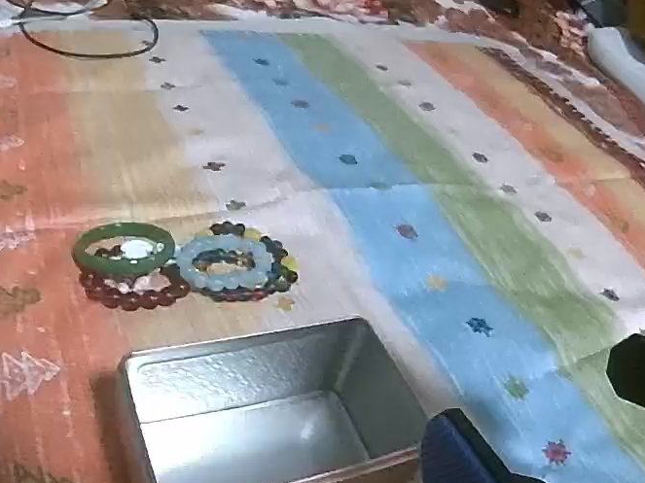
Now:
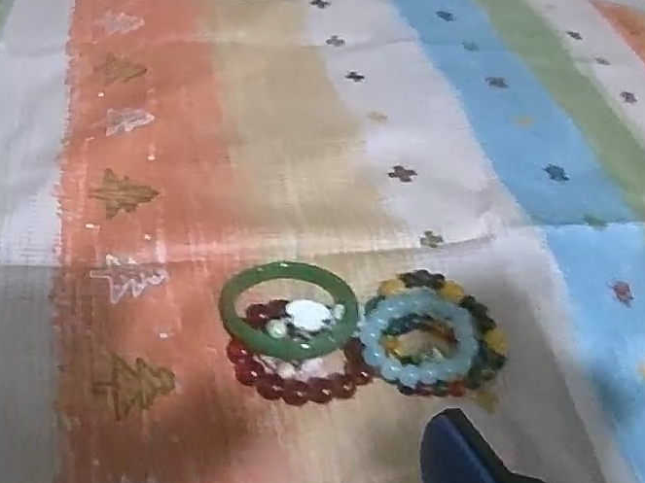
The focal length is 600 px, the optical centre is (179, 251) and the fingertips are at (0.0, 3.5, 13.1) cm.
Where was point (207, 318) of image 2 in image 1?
[64, 261]
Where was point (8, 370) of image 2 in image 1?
out of view
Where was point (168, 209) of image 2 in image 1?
[34, 197]
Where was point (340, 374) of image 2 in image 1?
[164, 288]
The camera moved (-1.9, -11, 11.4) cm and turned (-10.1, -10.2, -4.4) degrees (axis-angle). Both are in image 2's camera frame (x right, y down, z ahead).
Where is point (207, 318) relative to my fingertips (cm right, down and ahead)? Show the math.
Same point in image 1: (64, 261)
Lens distortion: small
Without the rotation = (64, 261) rotated by (10.1, 10.2, 4.4) degrees = (175, 150)
Parallax in y = 150 − 318 = -168 px
Pixels from centre = 150 − 251 = -101 px
Depth = (focal length × move down − pixels from centre × move ahead) / parallax = (600 × (-11) − (-101) × 11.4) / (-168) = (-6600 − (-1151.4)) / (-168) = -5448.6 / (-168) = 32.4 cm
Right of the camera = (x − centre x) × depth / focal length = (207 − 179) × 32.4 / 600 = 1.5 cm
Down from the camera = (y − centre y) × depth / focal length = (318 − 251) × 32.4 / 600 = 3.6 cm
Offset = (right, down, depth) − fingertips = (1.5, 3.6, 32.4) − (0.0, 3.5, 13.1) = (1.5, 0.1, 19.3) cm
Between the fingers? no
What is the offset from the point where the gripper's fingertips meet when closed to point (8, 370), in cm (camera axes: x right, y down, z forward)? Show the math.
Same point in image 1: out of view, so can't triangulate
Estimated depth ≈ 29.5 cm
Right of the camera ≈ -8.8 cm
Down from the camera ≈ 6.1 cm
Offset = (right, down, depth) − fingertips = (-8.8, 6.1, 29.5) − (0.0, 3.5, 13.1) = (-8.8, 2.6, 16.4) cm
Between the fingers? no
